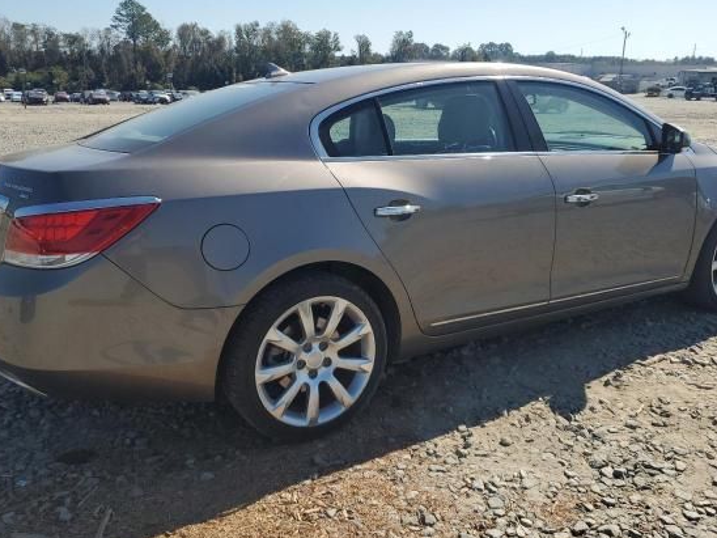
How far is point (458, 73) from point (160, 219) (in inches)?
71.7

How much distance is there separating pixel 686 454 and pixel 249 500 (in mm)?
1879

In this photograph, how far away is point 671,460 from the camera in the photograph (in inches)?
118

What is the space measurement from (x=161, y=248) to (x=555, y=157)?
2169mm

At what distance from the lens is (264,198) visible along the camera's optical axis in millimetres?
2854

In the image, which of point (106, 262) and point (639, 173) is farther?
point (639, 173)

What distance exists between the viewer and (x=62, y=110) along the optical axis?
53.6 m

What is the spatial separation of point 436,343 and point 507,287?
0.48m

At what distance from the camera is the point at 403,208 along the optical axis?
3.17 m

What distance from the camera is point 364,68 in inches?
141

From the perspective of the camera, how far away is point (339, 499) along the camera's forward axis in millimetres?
2758

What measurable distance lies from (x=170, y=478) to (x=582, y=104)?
3.02 meters

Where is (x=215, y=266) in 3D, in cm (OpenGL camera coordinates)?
(-56, 1, -274)

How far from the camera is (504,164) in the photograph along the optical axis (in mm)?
3557

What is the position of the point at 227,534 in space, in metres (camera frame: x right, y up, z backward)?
(-0.48, -0.97, -2.55)

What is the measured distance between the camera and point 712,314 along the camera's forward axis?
466cm

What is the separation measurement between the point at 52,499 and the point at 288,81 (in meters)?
2.19

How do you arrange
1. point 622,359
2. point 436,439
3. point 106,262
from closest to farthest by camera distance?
point 106,262 → point 436,439 → point 622,359

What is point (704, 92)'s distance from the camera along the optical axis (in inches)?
2551

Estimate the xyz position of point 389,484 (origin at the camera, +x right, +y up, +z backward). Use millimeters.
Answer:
(124, -873, -2839)

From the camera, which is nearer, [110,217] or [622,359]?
[110,217]

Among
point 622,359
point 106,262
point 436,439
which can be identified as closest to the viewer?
point 106,262

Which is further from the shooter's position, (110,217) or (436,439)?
(436,439)
